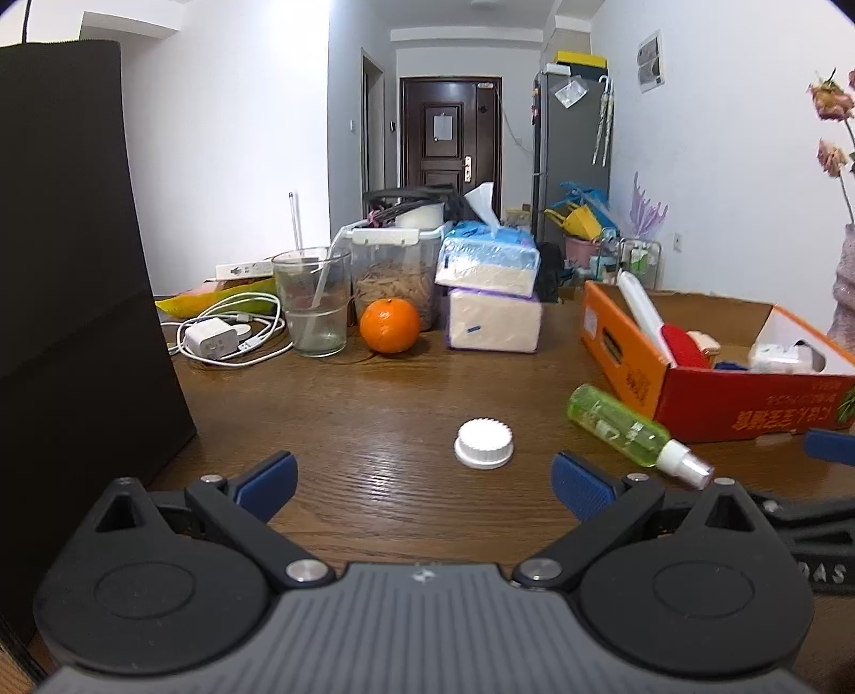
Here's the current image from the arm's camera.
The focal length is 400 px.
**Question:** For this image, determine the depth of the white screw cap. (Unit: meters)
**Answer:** 0.27

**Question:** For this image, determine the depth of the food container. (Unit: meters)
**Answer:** 0.46

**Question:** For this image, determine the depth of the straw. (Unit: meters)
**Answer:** 0.38

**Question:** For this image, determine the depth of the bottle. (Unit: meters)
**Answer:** 0.27

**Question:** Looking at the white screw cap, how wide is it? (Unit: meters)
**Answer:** 0.04

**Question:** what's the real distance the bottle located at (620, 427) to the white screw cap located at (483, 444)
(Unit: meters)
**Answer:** 0.10

